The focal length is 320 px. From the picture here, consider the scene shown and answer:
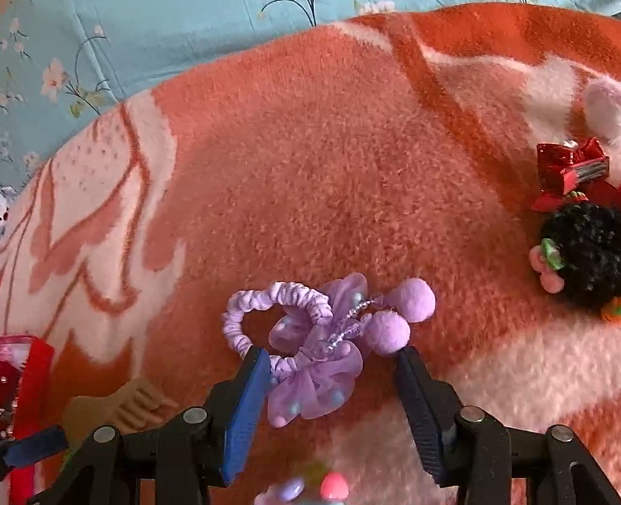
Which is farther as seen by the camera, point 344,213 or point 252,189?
point 252,189

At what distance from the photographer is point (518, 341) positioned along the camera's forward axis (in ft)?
0.319

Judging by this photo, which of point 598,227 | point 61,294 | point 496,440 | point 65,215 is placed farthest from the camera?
point 65,215

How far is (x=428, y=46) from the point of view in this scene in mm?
240

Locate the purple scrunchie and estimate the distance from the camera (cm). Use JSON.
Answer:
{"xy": [313, 331], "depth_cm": 12.2}

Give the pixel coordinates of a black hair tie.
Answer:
[605,260]

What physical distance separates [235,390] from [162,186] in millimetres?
257

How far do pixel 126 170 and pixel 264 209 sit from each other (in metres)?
0.227

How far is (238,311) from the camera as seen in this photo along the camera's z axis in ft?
0.493

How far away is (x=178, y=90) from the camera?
0.961ft

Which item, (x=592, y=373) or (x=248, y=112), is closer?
(x=592, y=373)

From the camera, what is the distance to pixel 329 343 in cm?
11.5

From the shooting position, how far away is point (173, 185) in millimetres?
279

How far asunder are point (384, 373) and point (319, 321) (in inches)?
1.28

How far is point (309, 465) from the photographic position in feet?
0.339

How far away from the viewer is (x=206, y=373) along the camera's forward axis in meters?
0.155

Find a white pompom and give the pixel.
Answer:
(618, 114)

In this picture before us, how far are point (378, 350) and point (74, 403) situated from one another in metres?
0.189

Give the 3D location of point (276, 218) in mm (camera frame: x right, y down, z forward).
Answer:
(-20, -20, 193)

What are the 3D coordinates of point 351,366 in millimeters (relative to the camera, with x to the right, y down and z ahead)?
(15, 41, 111)
